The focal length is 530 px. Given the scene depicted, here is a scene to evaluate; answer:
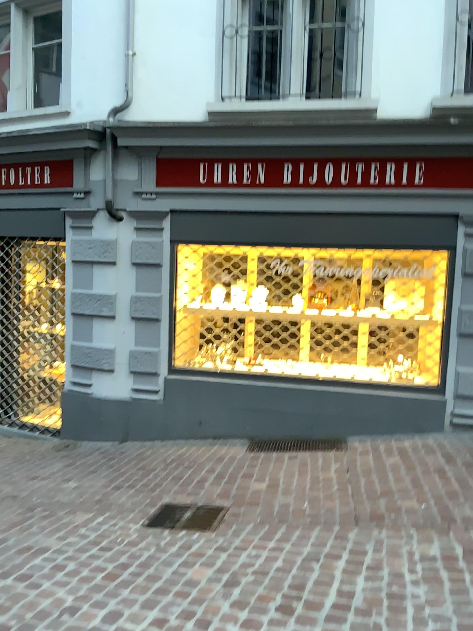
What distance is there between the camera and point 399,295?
4789mm

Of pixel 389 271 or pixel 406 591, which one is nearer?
pixel 406 591

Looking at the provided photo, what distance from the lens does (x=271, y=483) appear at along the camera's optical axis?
153 inches

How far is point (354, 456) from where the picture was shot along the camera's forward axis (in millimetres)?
4195

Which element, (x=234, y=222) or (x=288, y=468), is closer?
(x=288, y=468)

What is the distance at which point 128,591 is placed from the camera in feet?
8.22

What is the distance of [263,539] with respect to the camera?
306cm

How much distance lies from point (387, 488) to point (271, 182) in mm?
2790

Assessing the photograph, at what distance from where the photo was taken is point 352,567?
2.72 m

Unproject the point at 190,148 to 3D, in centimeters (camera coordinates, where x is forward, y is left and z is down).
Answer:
(485, 42, -148)

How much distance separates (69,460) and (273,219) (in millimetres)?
2846

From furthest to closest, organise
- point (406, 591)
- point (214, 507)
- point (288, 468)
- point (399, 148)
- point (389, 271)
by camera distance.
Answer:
point (389, 271) → point (399, 148) → point (288, 468) → point (214, 507) → point (406, 591)

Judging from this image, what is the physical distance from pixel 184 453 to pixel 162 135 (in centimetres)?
291

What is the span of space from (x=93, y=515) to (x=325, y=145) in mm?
3468

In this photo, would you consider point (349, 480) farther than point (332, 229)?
No

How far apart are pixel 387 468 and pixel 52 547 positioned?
7.88ft

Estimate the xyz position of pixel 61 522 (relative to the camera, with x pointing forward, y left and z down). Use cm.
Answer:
(343, 114, 140)

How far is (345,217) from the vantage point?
15.8 feet

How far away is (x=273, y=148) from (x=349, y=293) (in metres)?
1.49

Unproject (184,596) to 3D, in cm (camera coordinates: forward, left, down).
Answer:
(244, 24, 134)

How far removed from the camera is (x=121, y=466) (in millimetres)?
4430

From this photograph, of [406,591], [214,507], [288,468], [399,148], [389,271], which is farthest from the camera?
[389,271]

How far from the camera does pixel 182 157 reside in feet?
16.3
